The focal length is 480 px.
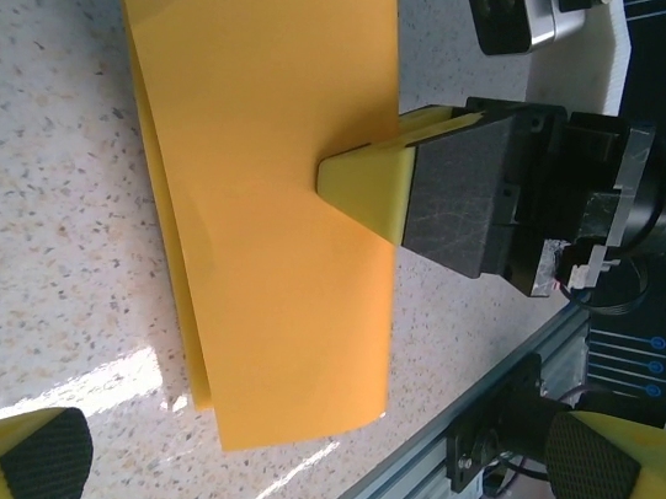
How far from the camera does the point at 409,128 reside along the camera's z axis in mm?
199

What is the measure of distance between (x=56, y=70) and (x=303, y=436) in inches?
7.26

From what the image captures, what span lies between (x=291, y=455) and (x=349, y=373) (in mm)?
99

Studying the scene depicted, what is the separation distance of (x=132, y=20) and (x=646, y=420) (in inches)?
18.35

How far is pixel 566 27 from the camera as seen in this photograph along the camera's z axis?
0.570 feet

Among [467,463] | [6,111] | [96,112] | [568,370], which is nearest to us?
[6,111]

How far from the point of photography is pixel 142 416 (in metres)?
0.21

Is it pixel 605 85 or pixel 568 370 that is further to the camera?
pixel 568 370

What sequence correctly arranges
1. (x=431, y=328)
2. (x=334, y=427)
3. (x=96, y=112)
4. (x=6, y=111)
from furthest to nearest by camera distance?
(x=431, y=328)
(x=334, y=427)
(x=96, y=112)
(x=6, y=111)

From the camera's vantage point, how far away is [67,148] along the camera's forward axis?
177 mm

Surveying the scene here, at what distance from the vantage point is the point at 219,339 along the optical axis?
0.19m

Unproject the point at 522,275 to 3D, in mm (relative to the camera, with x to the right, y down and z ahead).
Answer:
(71, 10, 183)

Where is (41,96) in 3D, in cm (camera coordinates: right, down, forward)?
(-10.6, -5.6, 16.8)

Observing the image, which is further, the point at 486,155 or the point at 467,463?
the point at 467,463

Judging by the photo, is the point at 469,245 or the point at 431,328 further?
the point at 431,328

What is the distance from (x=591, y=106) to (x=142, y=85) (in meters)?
0.16

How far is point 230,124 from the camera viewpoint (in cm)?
16.6

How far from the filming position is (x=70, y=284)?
18.2 cm

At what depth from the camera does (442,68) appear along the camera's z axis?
1.192 feet

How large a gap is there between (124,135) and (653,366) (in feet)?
2.45

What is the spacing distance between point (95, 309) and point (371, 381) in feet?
0.42

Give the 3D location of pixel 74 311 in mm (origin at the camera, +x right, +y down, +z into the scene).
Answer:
(-103, 25, 185)

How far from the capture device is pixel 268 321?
0.20 metres
